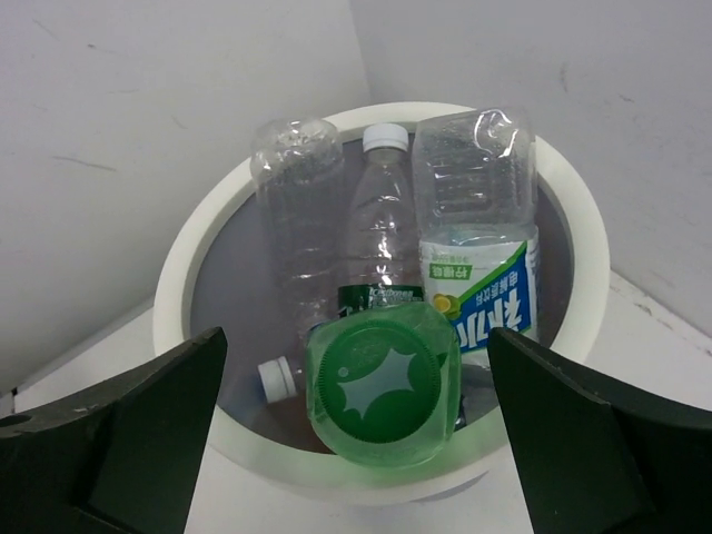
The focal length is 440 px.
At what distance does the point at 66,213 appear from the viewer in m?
0.57

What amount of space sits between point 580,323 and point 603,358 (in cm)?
30.5

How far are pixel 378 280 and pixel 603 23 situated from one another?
0.29m

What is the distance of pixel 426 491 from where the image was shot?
0.18 meters

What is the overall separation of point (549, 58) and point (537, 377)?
0.41 m

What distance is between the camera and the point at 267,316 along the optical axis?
0.35 meters

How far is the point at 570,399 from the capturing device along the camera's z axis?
0.300 feet

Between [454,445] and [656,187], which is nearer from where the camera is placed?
[454,445]

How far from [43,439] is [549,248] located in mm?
250

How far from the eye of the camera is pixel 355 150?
328 millimetres

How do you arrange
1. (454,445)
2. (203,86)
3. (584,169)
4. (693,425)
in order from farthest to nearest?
(203,86), (584,169), (454,445), (693,425)

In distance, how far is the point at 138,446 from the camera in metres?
0.09

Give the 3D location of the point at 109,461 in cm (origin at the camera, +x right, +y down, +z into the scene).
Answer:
(-4.7, 3.6, 8.1)

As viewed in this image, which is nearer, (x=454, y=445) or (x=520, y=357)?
(x=520, y=357)

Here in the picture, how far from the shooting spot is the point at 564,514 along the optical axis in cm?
9.5

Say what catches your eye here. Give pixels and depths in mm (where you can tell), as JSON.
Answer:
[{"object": "green bottle", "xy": [385, 383]}, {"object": "dark green label", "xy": [374, 297], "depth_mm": 273}, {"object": "blue-white label", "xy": [482, 267], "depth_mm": 242}]

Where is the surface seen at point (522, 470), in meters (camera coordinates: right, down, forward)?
(0.045, 0.055, 0.120)

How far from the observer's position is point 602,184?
1.468ft
